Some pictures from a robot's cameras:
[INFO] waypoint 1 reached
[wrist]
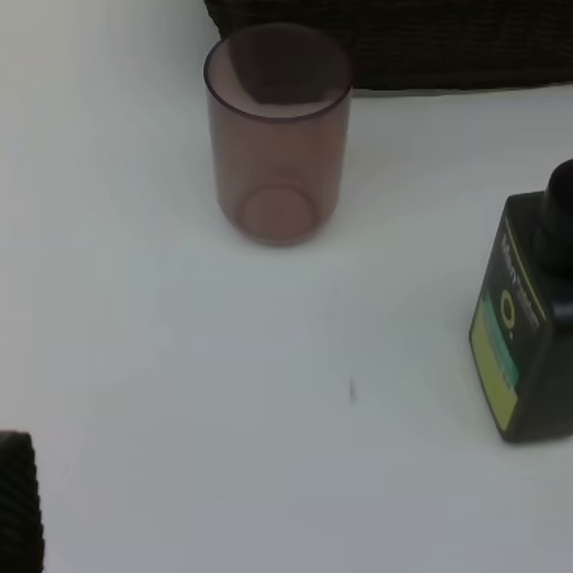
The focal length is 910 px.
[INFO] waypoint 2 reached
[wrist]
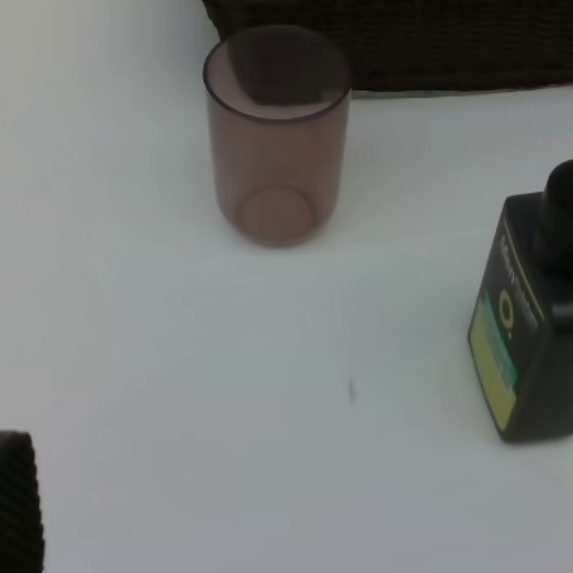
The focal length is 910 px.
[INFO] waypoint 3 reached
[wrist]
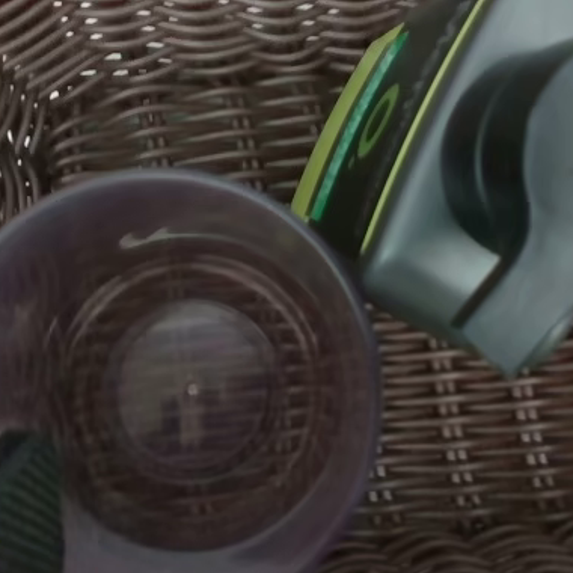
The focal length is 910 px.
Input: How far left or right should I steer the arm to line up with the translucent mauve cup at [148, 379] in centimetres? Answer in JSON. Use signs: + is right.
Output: {"right_cm": -4.1}
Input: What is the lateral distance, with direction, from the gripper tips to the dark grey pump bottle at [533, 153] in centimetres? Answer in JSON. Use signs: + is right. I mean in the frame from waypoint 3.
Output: {"right_cm": 2.4}
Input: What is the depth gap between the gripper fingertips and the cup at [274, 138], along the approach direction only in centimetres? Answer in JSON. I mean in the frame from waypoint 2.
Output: {"value_cm": 28.7}
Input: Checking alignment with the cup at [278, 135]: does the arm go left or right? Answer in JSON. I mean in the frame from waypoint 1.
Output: {"value": "left"}
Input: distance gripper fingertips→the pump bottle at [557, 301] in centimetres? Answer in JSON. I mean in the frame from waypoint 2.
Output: {"value_cm": 22.8}
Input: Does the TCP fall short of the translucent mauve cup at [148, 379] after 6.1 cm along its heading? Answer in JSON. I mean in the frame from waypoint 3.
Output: {"value": true}
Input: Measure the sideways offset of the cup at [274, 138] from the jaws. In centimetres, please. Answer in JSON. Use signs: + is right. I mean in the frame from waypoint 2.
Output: {"right_cm": -1.2}
